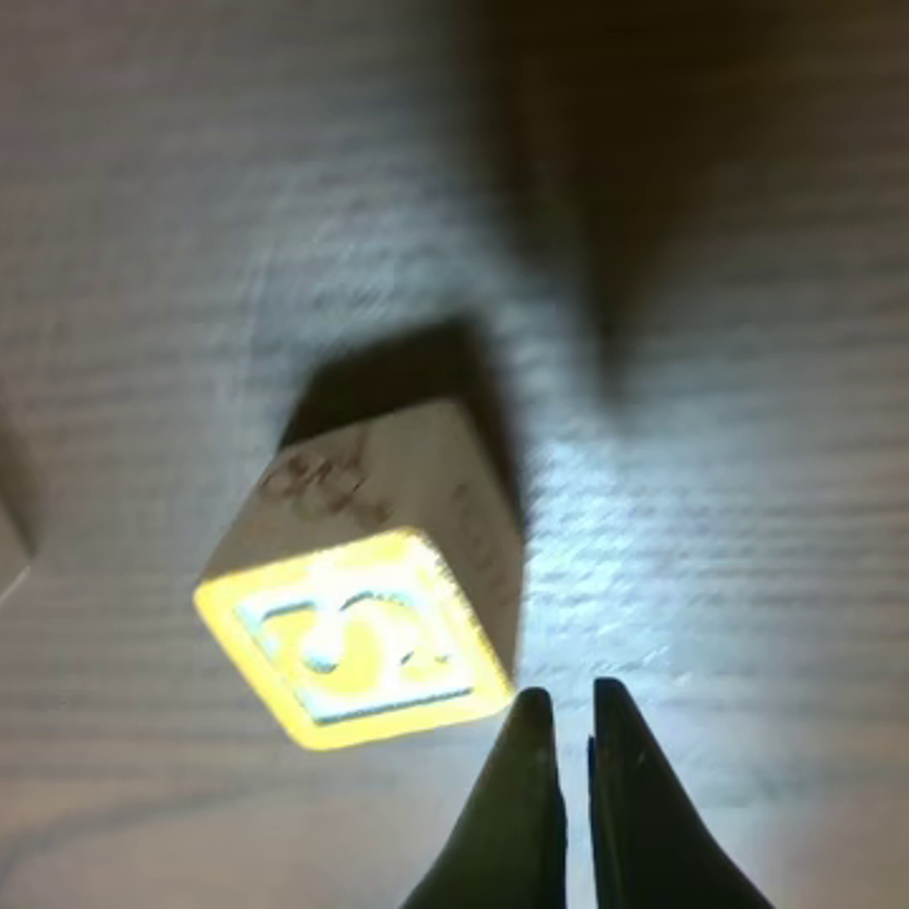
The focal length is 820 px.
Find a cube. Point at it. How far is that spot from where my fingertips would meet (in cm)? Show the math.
Where the fingertips would meet: at (545, 751), depth ~ 9.5 cm
Cube: at (362, 579), depth ~ 9.1 cm
Forward = object depth - fingertip depth = 9.1 - 9.5 = -0.4 cm
Right of the fingertips ~ -2.0 cm
Down from the fingertips ~ -2.0 cm
Straight-line distance = sqrt(forward**2 + right**2 + down**2) = sqrt((-0.4)**2 + (-2.0)**2 + (-2.0)**2) = 2.9 cm
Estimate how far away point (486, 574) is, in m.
0.105
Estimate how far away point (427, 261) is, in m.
0.103
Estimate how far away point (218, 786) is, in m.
0.161
